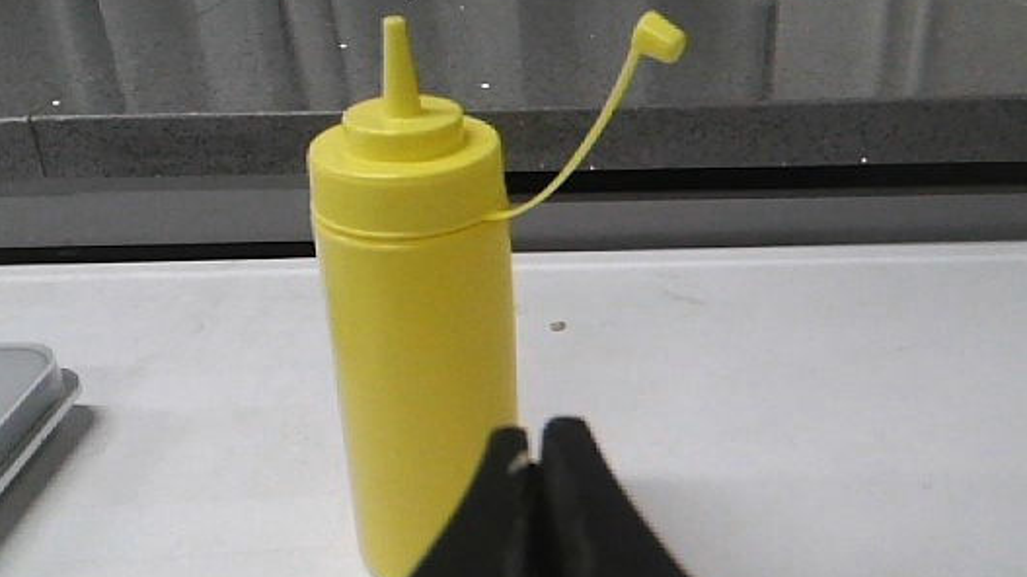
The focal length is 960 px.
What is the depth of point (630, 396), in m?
0.457
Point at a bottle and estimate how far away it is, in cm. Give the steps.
Location: (408, 178)
Edge pixels: (329, 309), (511, 286)
Size in the image = sqrt((511 - 329)^2 + (309 - 286)^2) = 183 px
Real size ≈ 5.8 cm
Distance = focal length * real size / size in the image = 960 * 5.8 / 183 = 30.4 cm
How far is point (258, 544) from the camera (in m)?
0.373
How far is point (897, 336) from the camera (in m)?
0.497
